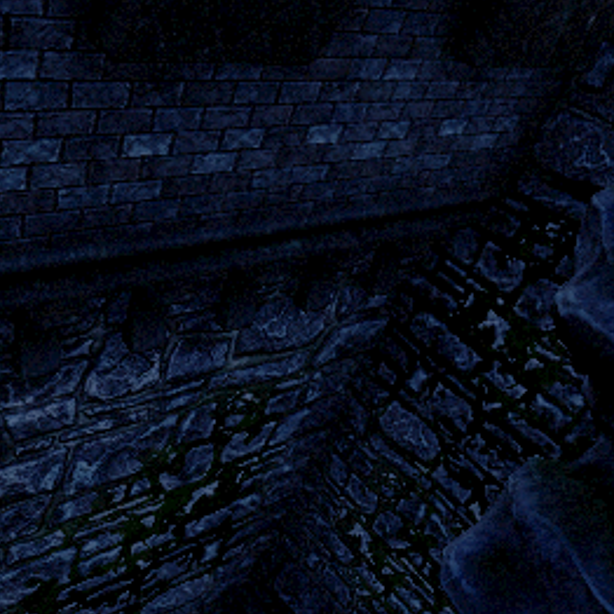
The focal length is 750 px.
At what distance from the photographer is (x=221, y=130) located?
487 centimetres

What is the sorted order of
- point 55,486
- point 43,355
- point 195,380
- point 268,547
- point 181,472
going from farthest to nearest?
point 268,547, point 181,472, point 195,380, point 55,486, point 43,355

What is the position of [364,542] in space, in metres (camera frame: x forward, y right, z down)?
(9.99, 0.75, 3.19)

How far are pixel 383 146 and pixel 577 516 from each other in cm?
317

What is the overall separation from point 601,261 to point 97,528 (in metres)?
5.56

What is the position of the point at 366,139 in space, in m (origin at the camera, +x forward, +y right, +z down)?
(5.95, 0.39, -1.20)

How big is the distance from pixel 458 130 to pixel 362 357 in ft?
11.1

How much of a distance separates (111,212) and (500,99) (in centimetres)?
371

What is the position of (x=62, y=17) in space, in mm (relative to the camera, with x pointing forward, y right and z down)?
(3714, -1199, -1376)

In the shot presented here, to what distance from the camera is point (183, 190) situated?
4.94 metres

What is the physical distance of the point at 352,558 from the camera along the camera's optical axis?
33.4 ft

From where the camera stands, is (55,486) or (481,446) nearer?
(55,486)

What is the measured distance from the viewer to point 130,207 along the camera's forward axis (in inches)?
185

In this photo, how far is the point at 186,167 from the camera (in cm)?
484

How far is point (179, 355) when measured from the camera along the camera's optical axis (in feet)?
22.4

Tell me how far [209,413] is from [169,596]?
388 cm

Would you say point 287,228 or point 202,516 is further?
point 202,516

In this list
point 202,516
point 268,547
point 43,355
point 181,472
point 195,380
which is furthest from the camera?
point 268,547

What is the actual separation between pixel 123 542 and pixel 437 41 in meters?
5.96

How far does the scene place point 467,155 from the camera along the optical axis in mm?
7072

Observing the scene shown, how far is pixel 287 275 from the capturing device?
6552 millimetres

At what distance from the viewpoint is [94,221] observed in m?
4.57

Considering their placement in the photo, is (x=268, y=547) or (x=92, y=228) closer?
(x=92, y=228)
